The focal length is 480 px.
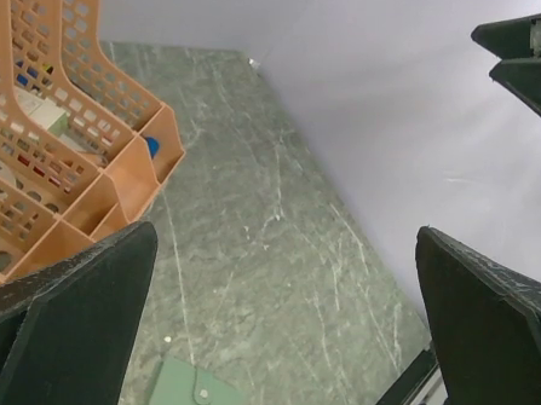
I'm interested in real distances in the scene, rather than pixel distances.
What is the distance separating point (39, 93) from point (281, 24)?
0.56 meters

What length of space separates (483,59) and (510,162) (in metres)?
0.18

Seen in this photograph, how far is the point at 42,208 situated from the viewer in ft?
1.52

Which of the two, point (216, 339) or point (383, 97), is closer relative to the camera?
point (216, 339)

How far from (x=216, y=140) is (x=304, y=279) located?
0.28 m

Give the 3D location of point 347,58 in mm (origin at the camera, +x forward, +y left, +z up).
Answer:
(923, -155, 287)

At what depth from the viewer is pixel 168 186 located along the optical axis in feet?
2.27

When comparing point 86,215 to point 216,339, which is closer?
point 86,215

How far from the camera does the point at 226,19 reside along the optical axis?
0.89 m

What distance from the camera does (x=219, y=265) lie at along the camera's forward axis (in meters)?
0.67

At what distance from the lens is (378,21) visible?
0.86 m

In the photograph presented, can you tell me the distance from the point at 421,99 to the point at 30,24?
0.63 metres

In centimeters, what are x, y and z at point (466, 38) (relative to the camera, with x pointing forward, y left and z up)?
(77.0, -33.1, 27.8)

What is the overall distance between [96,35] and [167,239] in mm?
280

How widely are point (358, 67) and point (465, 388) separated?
2.849ft

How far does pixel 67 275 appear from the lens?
10.6 cm

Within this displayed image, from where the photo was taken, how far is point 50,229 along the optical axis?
0.46 metres

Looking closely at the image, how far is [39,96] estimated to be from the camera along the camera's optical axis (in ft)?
1.89

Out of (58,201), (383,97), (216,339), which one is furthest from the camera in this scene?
(383,97)

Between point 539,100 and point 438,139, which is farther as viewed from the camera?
point 438,139

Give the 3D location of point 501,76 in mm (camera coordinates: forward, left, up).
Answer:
(332, -168, 91)

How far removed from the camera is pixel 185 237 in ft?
2.17

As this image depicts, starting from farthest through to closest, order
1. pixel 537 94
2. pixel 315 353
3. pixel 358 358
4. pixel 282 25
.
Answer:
pixel 282 25 → pixel 358 358 → pixel 315 353 → pixel 537 94
